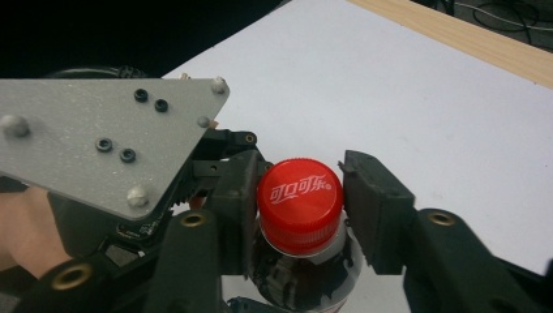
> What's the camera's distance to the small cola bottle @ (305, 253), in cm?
9.2cm
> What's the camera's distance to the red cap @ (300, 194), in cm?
9.0cm
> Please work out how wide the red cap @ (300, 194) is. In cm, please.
2.6cm
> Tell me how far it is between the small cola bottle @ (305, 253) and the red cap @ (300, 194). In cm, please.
1.9cm
